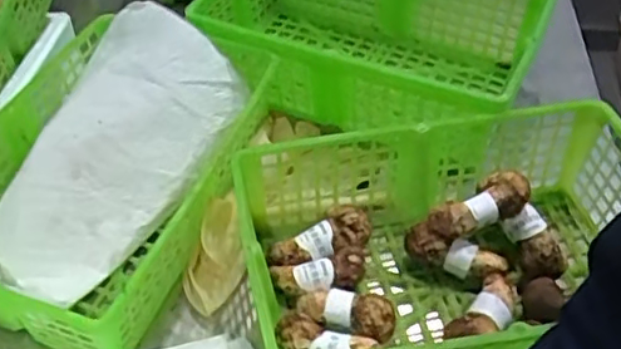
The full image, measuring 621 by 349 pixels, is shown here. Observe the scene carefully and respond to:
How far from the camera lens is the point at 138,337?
62.2cm

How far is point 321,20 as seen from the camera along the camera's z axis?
88.8 centimetres

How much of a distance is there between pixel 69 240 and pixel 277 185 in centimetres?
19.3

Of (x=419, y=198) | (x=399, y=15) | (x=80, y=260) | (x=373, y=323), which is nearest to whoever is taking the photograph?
(x=373, y=323)

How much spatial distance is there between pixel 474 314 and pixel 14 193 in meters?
0.401

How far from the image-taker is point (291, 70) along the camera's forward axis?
72.8cm

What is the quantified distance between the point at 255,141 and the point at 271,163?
0.098 m

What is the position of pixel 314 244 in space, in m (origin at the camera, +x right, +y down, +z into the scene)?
(0.003, 0.061, 0.643)

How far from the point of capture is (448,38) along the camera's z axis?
33.63 inches

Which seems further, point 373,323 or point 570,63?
point 570,63

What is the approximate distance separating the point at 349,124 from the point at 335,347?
0.954 ft

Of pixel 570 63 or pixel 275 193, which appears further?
pixel 570 63

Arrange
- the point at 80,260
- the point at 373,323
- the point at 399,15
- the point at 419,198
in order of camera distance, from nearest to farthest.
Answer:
the point at 373,323 < the point at 80,260 < the point at 419,198 < the point at 399,15

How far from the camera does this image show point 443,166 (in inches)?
26.72

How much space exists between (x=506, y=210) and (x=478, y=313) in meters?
0.103

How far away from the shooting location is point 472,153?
67.4 cm

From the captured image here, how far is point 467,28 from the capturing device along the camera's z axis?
84.3 cm

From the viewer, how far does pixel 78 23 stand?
964 mm

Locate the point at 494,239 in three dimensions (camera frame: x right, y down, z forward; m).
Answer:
(0.165, 0.058, 0.676)

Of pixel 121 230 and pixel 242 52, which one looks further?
pixel 242 52

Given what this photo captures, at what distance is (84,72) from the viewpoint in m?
0.726

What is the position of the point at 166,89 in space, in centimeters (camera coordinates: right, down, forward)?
(-13.9, -8.2, 69.2)

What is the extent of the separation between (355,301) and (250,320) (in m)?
0.099
